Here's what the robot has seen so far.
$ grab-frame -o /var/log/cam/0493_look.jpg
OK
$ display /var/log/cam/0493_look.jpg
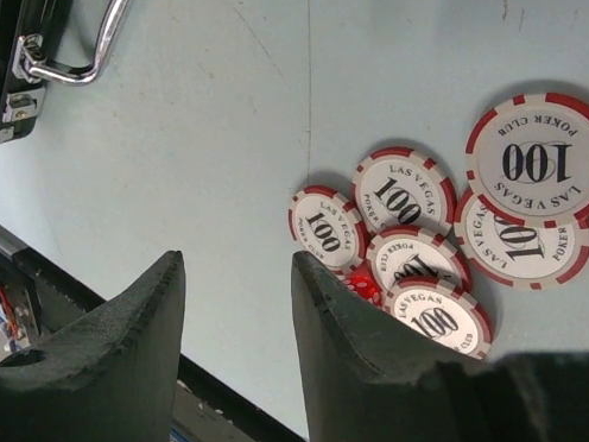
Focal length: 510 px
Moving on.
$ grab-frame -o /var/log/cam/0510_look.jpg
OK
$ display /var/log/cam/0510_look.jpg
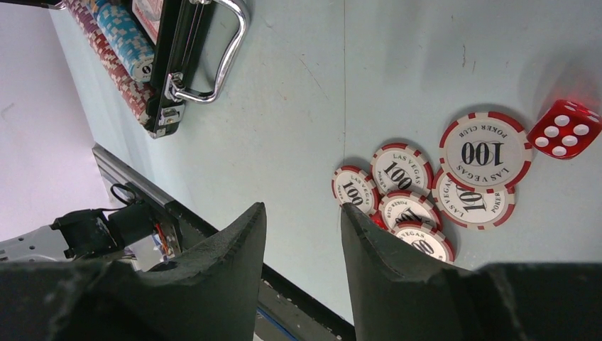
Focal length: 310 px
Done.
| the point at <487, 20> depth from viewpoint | 13.0 cm. |
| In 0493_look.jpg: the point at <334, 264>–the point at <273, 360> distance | 8.8 cm. |
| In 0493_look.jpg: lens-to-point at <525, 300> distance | 18.1 cm. |
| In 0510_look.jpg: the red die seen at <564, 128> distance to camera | 11.2 cm. |
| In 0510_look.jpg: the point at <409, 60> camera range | 15.9 cm. |
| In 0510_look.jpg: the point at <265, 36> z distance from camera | 22.1 cm. |
